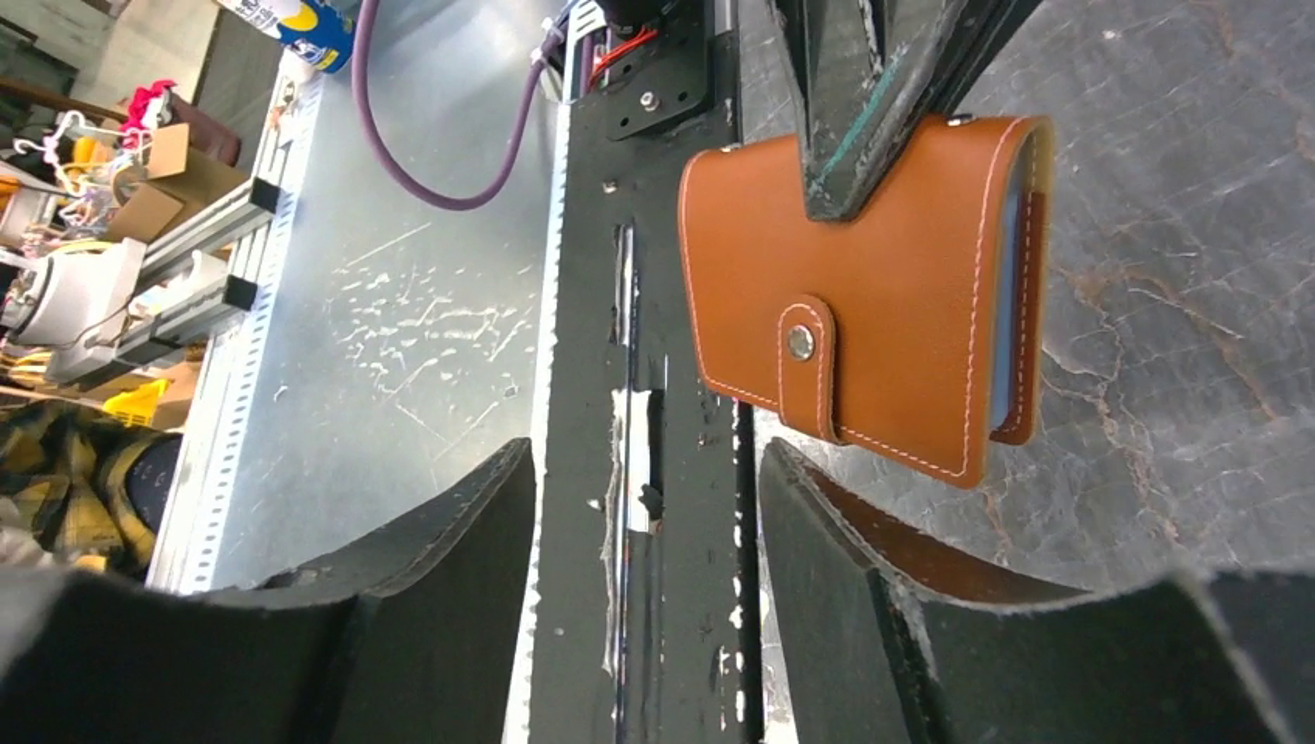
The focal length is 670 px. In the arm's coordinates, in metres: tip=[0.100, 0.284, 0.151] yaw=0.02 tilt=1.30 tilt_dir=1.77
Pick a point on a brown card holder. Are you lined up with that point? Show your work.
Brown card holder: at (842, 310)
Where the gripper would land, going straight down: (848, 526)
Offset right in the image ≈ 0.039 m
Offset up in the image ≈ 0.036 m
Image right, in the arm's axes = (cos(yaw), sin(yaw)) = (cos(0.02), sin(0.02)) = (1.000, 0.020)
Image up, in the arm's axes = (-sin(yaw), cos(yaw)) = (-0.020, 1.000)
Move = offset right · image right + offset up · image up = 0.039 · (1.000, 0.020) + 0.036 · (-0.020, 1.000) = (0.038, 0.037) m
Target = tip + move = (0.100, 0.284) + (0.038, 0.037) = (0.138, 0.321) m
Length of the move = √(0.038² + 0.037²) = 0.053 m
Lined up (within 0.02 m)? 0.053 ≥ 0.02, so no
